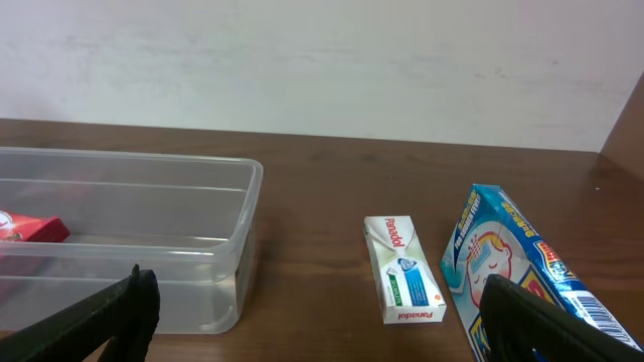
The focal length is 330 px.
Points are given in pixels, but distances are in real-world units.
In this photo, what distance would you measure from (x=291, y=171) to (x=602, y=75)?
557 millimetres

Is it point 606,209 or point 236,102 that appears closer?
point 606,209

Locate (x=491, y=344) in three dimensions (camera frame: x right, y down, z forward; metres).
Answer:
(0.048, 0.046, 0.090)

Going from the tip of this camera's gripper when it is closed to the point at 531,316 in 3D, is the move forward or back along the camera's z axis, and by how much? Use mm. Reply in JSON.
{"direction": "back", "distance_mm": 21}

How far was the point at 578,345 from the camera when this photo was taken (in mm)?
62

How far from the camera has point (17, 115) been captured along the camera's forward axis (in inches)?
23.86

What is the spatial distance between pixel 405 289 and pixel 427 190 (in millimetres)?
222

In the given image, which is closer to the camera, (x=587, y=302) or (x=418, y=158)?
(x=587, y=302)

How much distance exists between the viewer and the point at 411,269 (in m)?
0.30

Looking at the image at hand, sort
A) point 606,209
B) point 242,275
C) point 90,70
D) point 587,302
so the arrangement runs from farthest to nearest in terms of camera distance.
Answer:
point 90,70 > point 606,209 > point 242,275 > point 587,302

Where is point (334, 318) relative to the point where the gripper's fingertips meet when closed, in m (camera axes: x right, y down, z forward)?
(0.014, 0.085, 0.187)

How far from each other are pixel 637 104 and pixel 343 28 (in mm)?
528

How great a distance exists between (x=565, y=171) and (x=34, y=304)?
708mm

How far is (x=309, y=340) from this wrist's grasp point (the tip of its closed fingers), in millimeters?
193

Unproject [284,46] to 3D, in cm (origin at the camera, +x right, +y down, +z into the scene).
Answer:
(-5.7, -21.9, 53.6)

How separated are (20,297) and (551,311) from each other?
0.32 meters

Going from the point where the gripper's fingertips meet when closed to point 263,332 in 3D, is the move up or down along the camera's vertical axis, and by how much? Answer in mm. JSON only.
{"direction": "down", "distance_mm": 91}

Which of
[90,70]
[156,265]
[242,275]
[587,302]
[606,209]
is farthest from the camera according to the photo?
[90,70]

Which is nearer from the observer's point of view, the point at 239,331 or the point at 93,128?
the point at 239,331

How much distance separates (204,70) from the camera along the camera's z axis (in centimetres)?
55.8

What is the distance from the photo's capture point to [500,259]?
0.25m

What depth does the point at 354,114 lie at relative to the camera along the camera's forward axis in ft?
1.95

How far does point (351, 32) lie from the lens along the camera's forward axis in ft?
1.72

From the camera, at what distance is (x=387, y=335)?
0.27 m

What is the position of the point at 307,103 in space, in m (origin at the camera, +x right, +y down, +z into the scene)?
(-0.021, -0.137, 0.586)

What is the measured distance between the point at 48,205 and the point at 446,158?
555 mm

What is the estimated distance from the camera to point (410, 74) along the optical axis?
55.9cm
